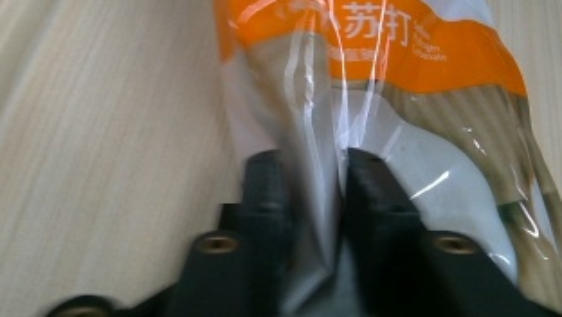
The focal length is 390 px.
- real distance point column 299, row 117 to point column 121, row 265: 2.7 inches
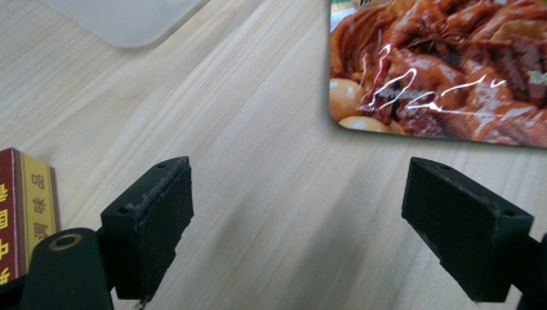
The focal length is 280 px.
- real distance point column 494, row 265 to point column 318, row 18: 6.2 inches
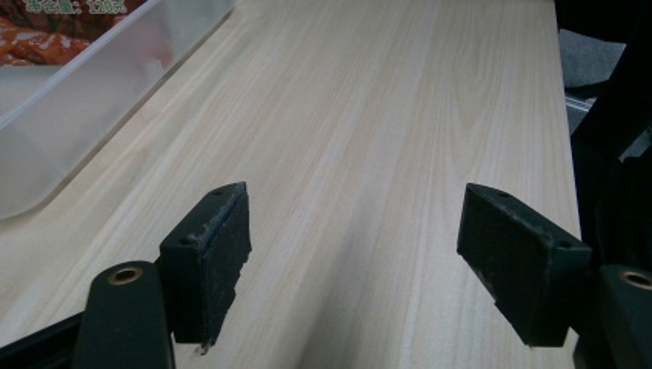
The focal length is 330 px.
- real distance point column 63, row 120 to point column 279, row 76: 4.8 inches
